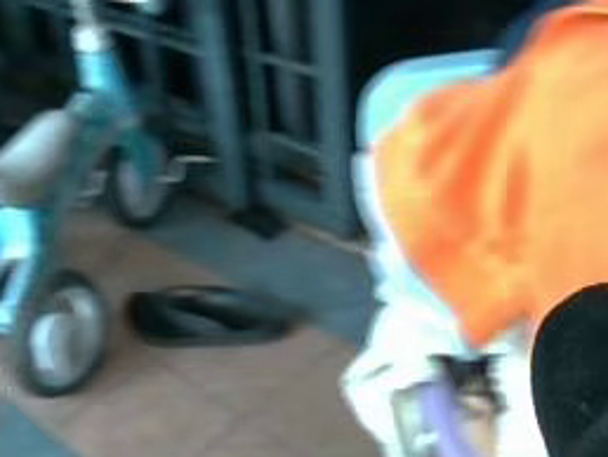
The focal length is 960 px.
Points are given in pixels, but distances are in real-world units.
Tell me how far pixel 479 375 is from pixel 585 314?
0.309 metres

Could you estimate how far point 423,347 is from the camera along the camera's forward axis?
0.381 m

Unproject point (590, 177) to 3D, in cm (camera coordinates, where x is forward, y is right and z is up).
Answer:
(30.2, 8.6, 1.5)

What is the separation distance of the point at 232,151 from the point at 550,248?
1.215 meters

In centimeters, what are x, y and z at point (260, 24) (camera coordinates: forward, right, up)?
(141.0, -6.5, 29.4)

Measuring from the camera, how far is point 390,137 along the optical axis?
36.5 centimetres

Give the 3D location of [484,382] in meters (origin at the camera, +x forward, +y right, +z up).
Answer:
(0.402, 0.074, -0.064)

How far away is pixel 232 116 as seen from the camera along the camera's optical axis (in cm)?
147.2

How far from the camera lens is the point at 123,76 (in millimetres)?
1447

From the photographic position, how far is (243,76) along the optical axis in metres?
1.462

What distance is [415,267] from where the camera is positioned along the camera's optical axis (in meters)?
0.344

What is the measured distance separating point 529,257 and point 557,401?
21.9cm

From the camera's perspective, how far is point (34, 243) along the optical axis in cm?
130.0

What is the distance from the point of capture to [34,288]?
4.013ft

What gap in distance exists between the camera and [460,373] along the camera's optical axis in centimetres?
41.1
